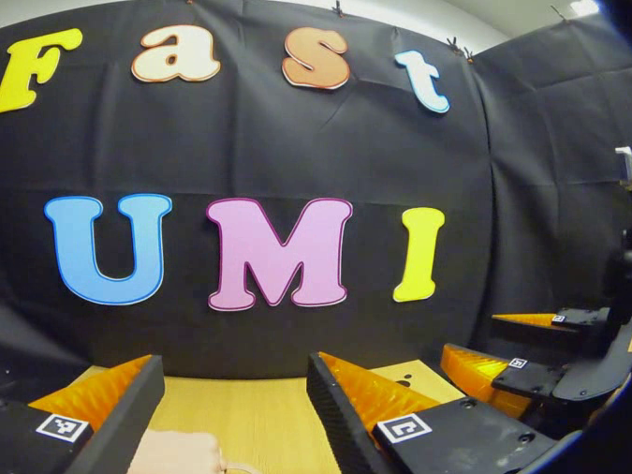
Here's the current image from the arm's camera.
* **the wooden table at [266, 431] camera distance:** 595 mm
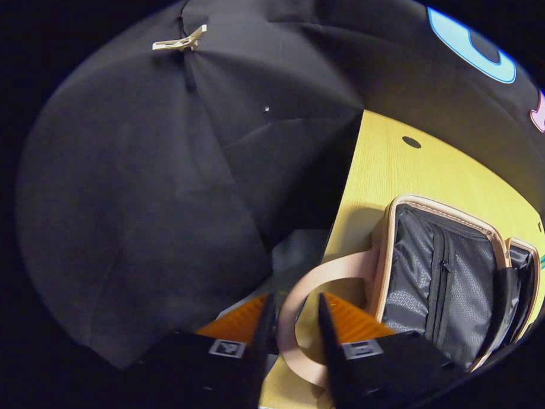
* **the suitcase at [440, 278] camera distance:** 120 mm
